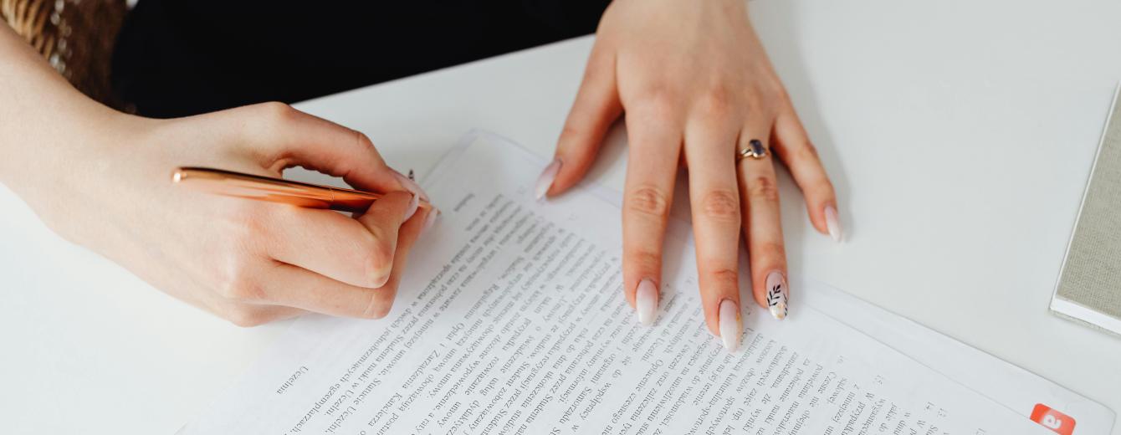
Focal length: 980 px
lens-to-rose gold pen @ [274, 190] distance: 464 millimeters
lens-to-spot at [685, 368] distance: 526 millimeters
lens-to-spot at [453, 304] distance: 556 millimeters
